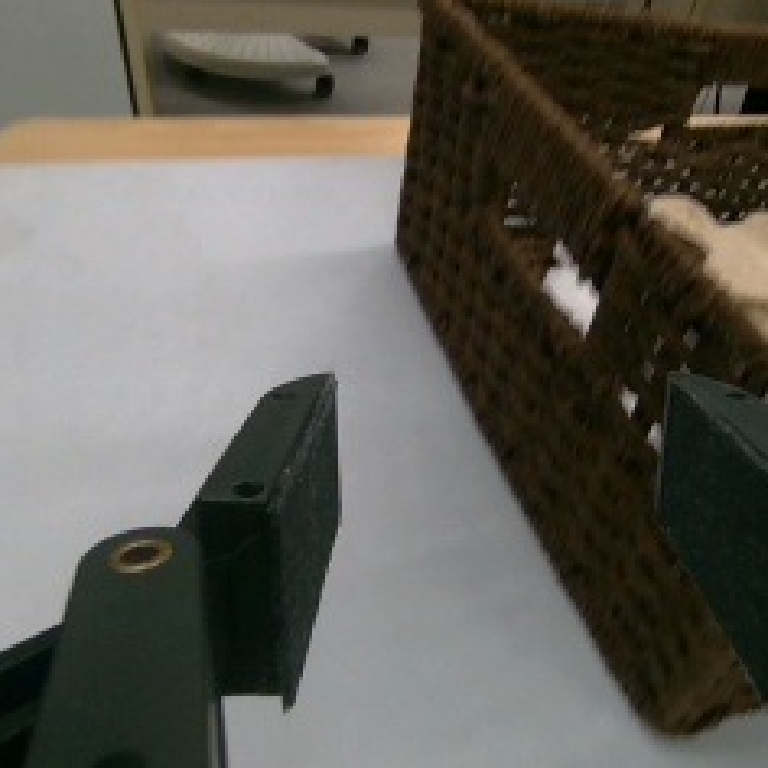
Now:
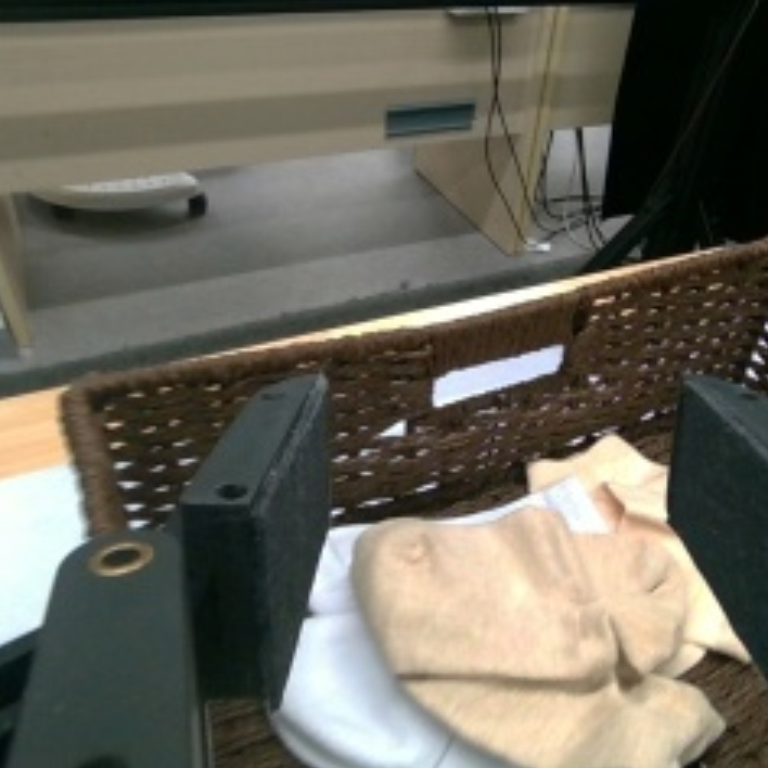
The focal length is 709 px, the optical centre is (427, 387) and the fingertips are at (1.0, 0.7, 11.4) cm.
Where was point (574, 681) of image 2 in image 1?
out of view
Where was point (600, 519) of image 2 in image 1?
out of view
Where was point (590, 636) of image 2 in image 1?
out of view
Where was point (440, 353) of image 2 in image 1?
[717, 55]
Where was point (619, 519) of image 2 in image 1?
out of view
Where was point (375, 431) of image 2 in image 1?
[636, 128]
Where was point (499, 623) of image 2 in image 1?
[764, 272]
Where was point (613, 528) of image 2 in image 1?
out of view
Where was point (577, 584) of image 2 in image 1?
out of view
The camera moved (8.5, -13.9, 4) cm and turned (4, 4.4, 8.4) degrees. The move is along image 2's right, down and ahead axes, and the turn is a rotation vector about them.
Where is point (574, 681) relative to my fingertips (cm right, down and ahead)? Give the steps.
In image 1: out of view, so can't triangulate
Depth by eye ≈ 26.6 cm
Right of the camera = (x - centre x) × depth / focal length = (574 - 427) × 26.6 / 709 = 5.5 cm
Down from the camera = (y - centre y) × depth / focal length = (681 - 387) × 26.6 / 709 = 11.0 cm
From the fingertips = (right, down, depth) - fingertips = (5.5, 11.0, 26.6) - (1.0, 0.7, 11.4) = (4.5, 10.3, 15.2) cm
Would closing now pinch that exact spot? no
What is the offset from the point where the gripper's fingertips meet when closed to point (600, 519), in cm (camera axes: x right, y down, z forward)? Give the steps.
In image 1: out of view, so can't triangulate
Depth by eye ≈ 35.2 cm
Right of the camera = (x - centre x) × depth / focal length = (600 - 427) × 35.2 / 709 = 8.6 cm
Down from the camera = (y - centre y) × depth / focal length = (519 - 387) × 35.2 / 709 = 6.6 cm
From the fingertips = (right, down, depth) - fingertips = (8.6, 6.6, 35.2) - (1.0, 0.7, 11.4) = (7.6, 5.9, 23.8) cm
Would closing now pinch that exact spot? no
